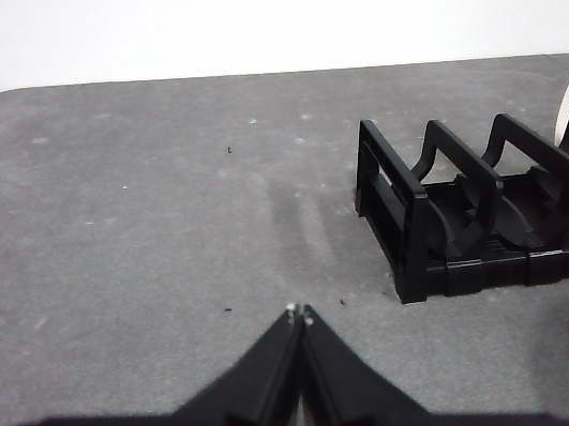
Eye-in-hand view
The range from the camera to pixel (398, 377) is 25.6 cm.
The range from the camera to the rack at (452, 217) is 35.9 cm.
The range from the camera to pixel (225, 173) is 46.5 cm.
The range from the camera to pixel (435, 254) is 30.7 cm.
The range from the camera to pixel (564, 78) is 66.8 cm.
